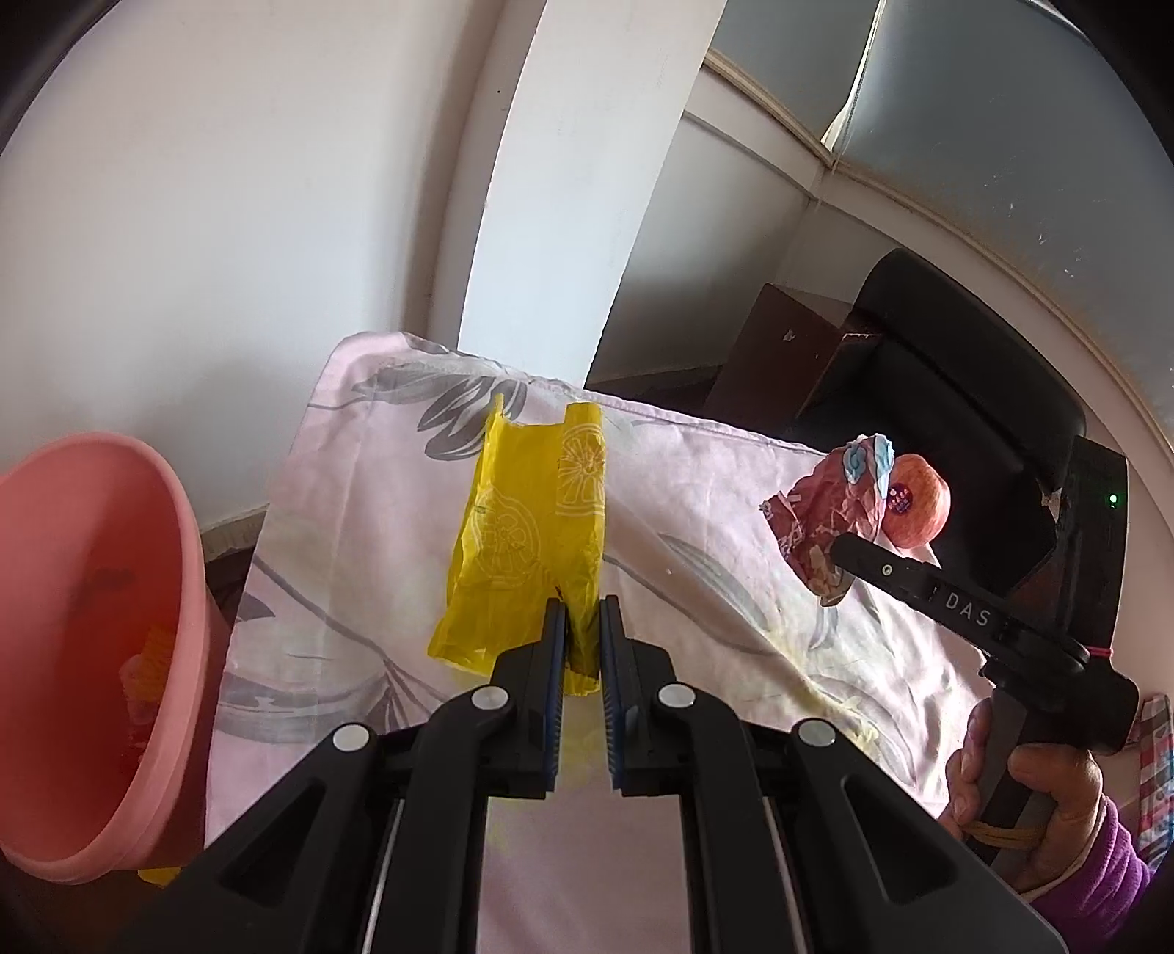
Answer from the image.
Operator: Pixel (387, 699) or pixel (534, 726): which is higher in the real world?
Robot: pixel (534, 726)
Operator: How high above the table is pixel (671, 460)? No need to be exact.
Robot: 0 millimeters
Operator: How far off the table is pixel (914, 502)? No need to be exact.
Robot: 52 millimeters
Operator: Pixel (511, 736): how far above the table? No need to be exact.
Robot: 90 millimeters
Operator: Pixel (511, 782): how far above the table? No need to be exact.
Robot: 92 millimeters
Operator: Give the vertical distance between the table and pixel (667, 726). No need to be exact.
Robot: 99 millimeters
